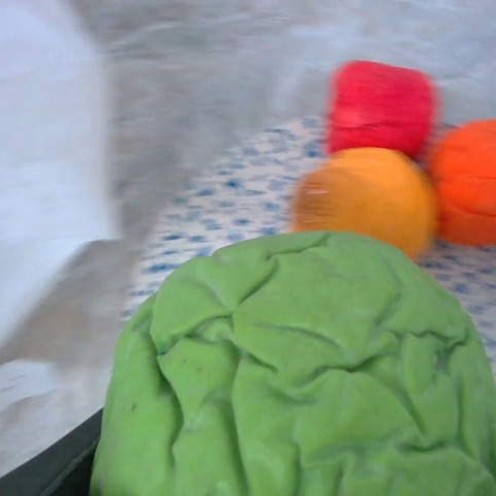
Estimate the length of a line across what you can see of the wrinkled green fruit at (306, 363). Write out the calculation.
Actual size ≈ 6.8 cm
Opposite edges: (114, 363), (490, 363)
Size in the image = 490 - 114 = 376 px
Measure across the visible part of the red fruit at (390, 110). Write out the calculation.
Actual size ≈ 5.4 cm
Opposite edges: (331, 105), (437, 114)
Size in the image = √((437 - 331)² + (114 - 105)²) = 106 px
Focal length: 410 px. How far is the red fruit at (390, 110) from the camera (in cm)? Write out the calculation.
Depth = focal length · actual size / size in the image = 410 · 5.4 / 106 = 20.9 cm
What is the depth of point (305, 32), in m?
0.31
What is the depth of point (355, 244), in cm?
8.5
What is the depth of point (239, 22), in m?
0.33
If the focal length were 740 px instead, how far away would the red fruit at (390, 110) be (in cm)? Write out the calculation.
Depth = focal length · actual size / size in the image = 740 · 5.4 / 106 = 37.7 cm
